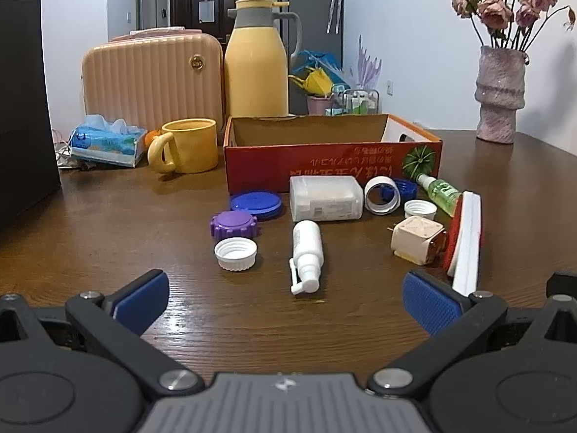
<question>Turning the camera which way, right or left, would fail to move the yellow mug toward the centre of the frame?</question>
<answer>Right.</answer>
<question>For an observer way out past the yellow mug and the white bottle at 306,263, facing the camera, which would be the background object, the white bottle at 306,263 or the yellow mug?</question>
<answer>The white bottle.</answer>
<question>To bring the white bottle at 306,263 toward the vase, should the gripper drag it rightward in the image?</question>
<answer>Yes.</answer>
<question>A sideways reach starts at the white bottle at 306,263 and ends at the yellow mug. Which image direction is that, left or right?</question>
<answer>Left.</answer>
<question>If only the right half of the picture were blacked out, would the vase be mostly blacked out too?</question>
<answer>Yes.</answer>
